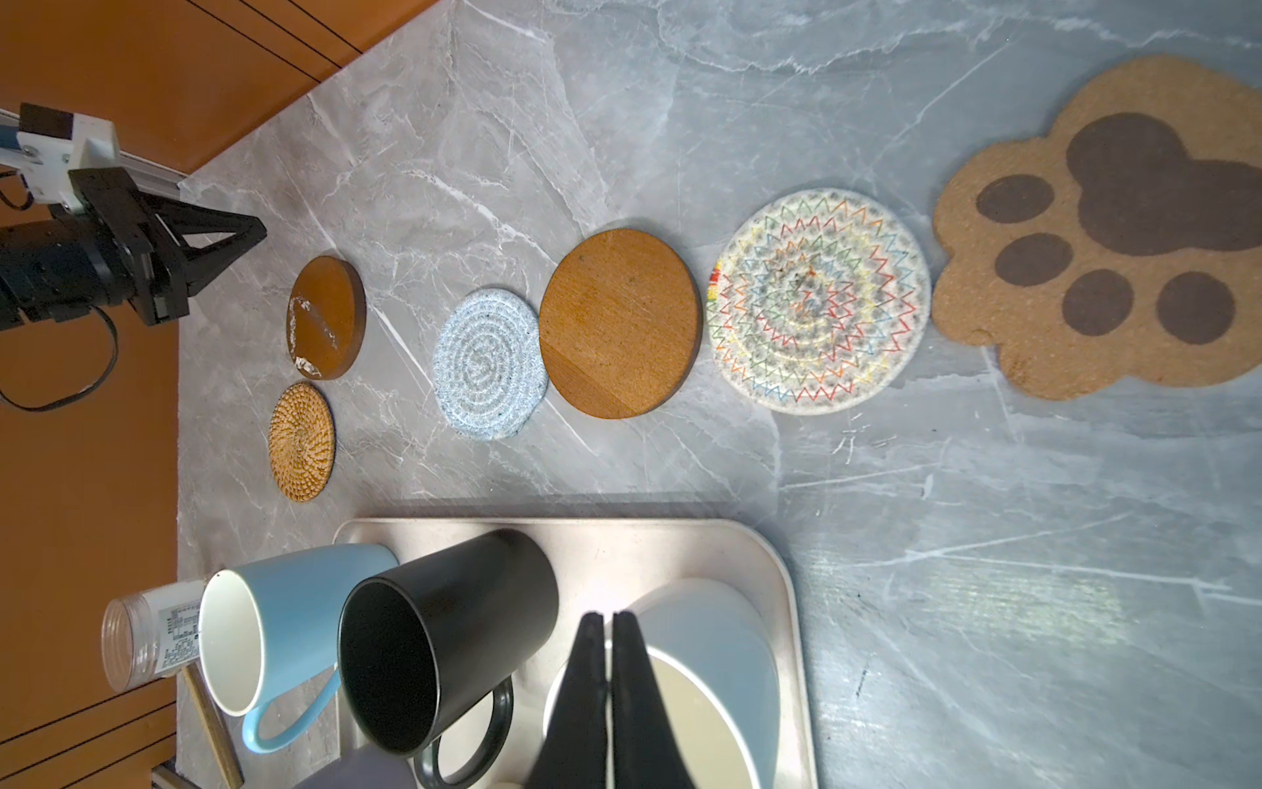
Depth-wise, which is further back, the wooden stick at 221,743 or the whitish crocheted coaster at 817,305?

The wooden stick

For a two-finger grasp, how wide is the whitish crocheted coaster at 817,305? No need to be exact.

Roughly 10 centimeters

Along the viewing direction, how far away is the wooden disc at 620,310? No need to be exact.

Roughly 27 centimeters

